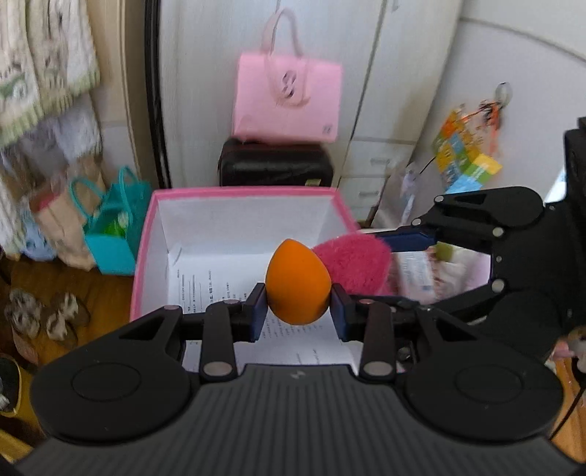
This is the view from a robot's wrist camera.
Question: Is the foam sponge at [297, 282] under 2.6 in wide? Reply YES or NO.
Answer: YES.

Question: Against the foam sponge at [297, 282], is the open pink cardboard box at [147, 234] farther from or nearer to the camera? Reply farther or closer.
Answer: farther

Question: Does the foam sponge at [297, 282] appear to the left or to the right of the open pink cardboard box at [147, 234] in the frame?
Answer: right

